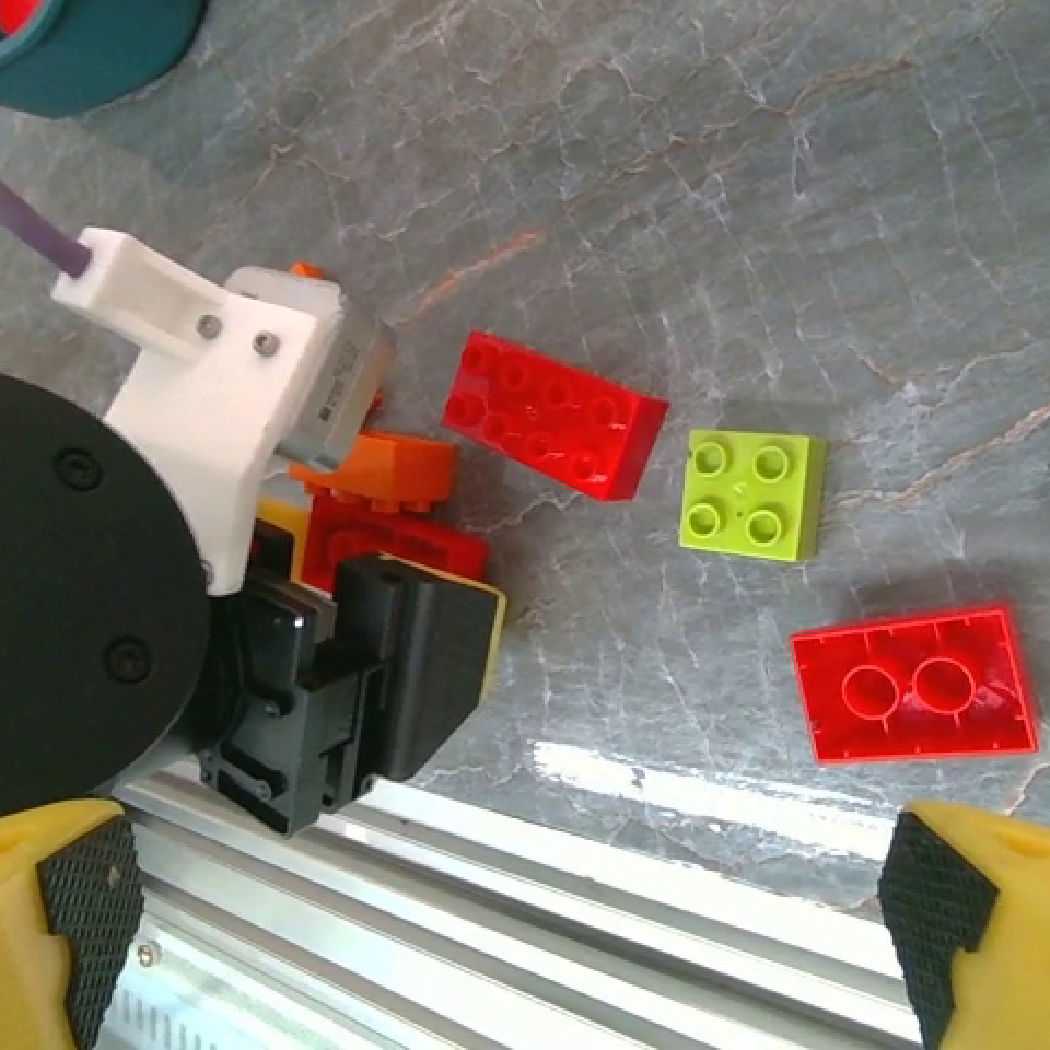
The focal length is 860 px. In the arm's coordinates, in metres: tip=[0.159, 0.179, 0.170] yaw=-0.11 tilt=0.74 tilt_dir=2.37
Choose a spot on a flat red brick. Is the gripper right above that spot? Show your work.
Flat red brick: at (913, 685)
Spot straight below the gripper: (842, 654)
Gap right in the picture ≈ 0.016 m
Gap up in the picture ≈ -0.006 m
Picture right, in the arm's axes = (cos(yaw), sin(yaw)) = (cos(-0.11), sin(-0.11)) = (0.994, -0.110)
Picture up, in the arm's axes = (-sin(yaw), cos(yaw)) = (0.110, 0.994)
Move = gap right × picture right + gap up × picture up = 0.016 × (0.994, -0.110) + (-0.006) × (0.110, 0.994) = (0.015, -0.008) m
New position = tip + move = (0.159, 0.179) + (0.015, -0.008) = (0.174, 0.171) m
Length of the move = √(0.015² + (-0.008)²) = 0.017 m
Lined up (within 0.02 m)? 0.017 < 0.02, so yes
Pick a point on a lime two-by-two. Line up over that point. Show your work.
Lime two-by-two: at (753, 493)
Spot straight below the gripper: (842, 654)
Gap right in the picture ≈ -0.022 m
Gap up in the picture ≈ 0.038 m
Picture right, in the arm's axes = (cos(yaw), sin(yaw)) = (cos(-0.11), sin(-0.11)) = (0.994, -0.110)
Picture up, in the arm's axes = (-sin(yaw), cos(yaw)) = (0.110, 0.994)
Move = gap right × picture right + gap up × picture up = -0.022 × (0.994, -0.110) + 0.038 × (0.110, 0.994) = (-0.018, 0.040) m
New position = tip + move = (0.159, 0.179) + (-0.018, 0.040) = (0.141, 0.219) m
Length of the move = √((-0.018)² + 0.040²) = 0.044 m
Lined up already (within 0.02 m)? 0.044 ≥ 0.02, so no
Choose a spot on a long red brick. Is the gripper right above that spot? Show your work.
Long red brick: at (556, 414)
Spot straight below the gripper: (842, 654)
Gap right in the picture ≈ -0.079 m
Gap up in the picture ≈ 0.062 m
Picture right, in the arm's axes = (cos(yaw), sin(yaw)) = (cos(-0.11), sin(-0.11)) = (0.994, -0.110)
Picture up, in the arm's axes = (-sin(yaw), cos(yaw)) = (0.110, 0.994)
Move = gap right × picture right + gap up × picture up = -0.079 × (0.994, -0.110) + 0.062 × (0.110, 0.994) = (-0.072, 0.070) m
New position = tip + move = (0.159, 0.179) + (-0.072, 0.070) = (0.087, 0.249) m
Length of the move = √((-0.072)² + 0.070²) = 0.100 m
Lined up (within 0.02 m)? 0.100 ≥ 0.02, so no
